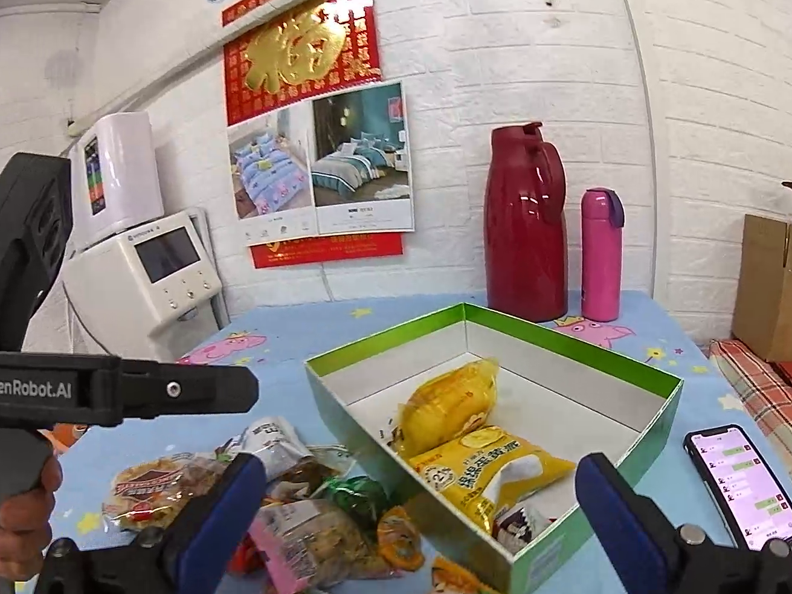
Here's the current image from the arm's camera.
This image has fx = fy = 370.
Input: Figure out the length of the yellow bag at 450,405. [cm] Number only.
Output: 8.8
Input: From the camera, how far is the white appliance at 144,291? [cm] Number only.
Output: 58.7
